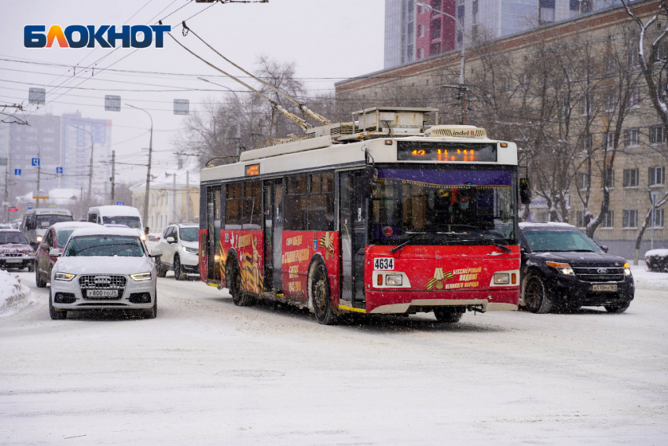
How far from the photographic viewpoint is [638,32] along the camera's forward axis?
42.1 metres

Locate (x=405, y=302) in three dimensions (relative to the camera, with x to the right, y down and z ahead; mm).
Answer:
(1038, 1158, 13320)

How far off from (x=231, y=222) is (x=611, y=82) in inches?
1117

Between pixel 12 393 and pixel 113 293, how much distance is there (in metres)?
7.05

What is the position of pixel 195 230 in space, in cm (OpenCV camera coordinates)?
(-446, 23, 2936)

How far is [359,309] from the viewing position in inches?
531

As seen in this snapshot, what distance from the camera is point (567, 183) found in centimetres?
4169

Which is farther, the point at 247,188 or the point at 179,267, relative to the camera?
the point at 179,267

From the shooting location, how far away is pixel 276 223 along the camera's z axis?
16.9m

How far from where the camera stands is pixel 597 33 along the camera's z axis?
5166 cm

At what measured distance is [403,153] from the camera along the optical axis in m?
13.3

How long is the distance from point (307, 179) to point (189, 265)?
550 inches

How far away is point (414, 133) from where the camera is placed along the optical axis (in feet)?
48.1

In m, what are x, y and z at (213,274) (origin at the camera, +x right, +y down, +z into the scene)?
(-2.75, 1.16, 20.78)

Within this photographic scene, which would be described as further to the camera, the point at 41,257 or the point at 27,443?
the point at 41,257

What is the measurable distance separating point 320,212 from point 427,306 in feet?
7.92

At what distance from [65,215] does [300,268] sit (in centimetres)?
3405

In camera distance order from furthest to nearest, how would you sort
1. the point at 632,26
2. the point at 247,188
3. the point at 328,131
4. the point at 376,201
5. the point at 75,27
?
the point at 632,26, the point at 75,27, the point at 247,188, the point at 328,131, the point at 376,201

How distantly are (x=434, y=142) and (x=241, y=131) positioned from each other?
157 feet

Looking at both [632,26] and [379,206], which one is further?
[632,26]

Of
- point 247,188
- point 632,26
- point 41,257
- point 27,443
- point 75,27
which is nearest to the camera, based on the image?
point 27,443

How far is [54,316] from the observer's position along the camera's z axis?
15.4 m

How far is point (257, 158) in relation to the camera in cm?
1841
